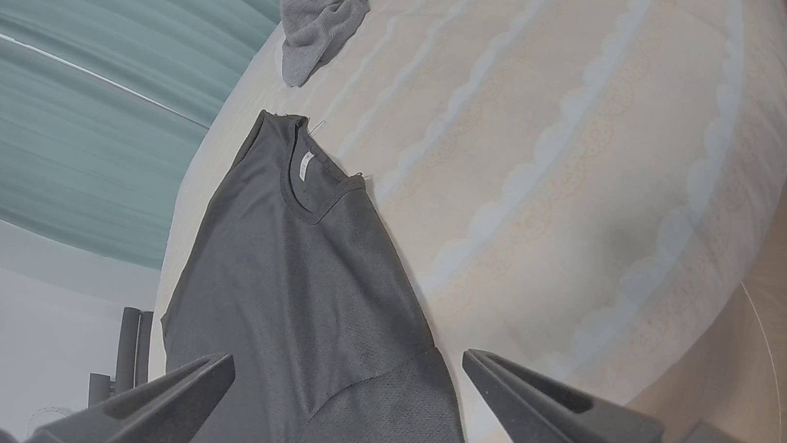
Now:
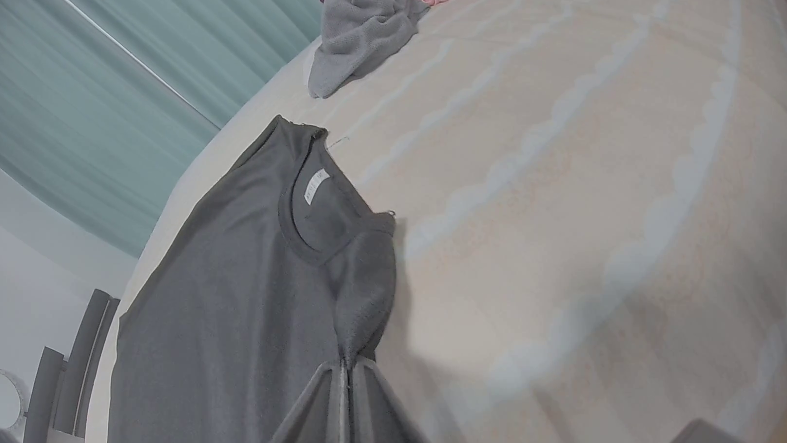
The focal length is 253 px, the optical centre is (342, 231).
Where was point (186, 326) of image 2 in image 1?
[227, 299]
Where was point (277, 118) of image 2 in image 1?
[262, 113]
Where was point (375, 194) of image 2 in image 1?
[350, 163]
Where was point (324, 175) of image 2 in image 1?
[310, 155]
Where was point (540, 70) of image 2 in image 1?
[463, 38]
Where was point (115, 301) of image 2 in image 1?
[146, 313]
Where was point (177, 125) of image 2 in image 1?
[165, 135]
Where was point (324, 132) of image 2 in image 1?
[305, 120]
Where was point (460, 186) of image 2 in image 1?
[406, 146]
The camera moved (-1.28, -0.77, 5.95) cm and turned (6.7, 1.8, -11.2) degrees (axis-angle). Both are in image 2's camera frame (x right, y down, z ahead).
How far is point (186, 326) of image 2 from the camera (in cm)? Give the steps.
Same point in image 1: (227, 299)
Lens distortion: too large to triangulate
Depth by eye ≈ 23.3 cm
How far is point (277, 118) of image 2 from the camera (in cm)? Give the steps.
Same point in image 1: (262, 113)
Lens distortion: too large to triangulate
Depth by eye ≈ 37.1 cm
